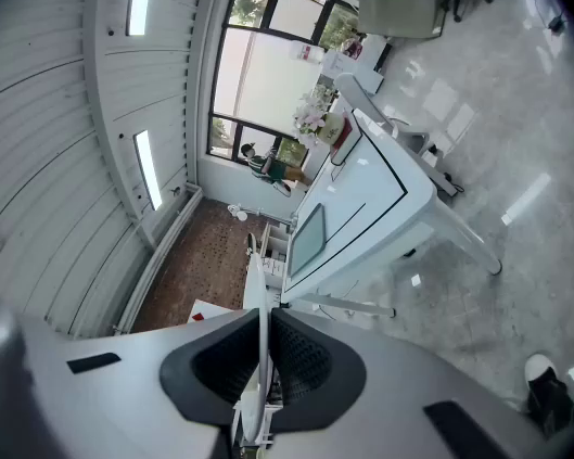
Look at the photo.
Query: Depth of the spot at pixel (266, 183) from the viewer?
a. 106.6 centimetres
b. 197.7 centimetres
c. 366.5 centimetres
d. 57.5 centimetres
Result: c
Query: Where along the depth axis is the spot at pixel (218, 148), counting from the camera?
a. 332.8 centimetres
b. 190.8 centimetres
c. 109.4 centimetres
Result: a
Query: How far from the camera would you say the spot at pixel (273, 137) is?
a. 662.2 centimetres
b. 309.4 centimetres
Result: b
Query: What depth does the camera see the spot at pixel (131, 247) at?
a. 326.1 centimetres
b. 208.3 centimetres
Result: b
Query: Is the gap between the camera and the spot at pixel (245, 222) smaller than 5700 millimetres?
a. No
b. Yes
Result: b
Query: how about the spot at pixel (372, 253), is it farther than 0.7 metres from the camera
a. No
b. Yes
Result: a
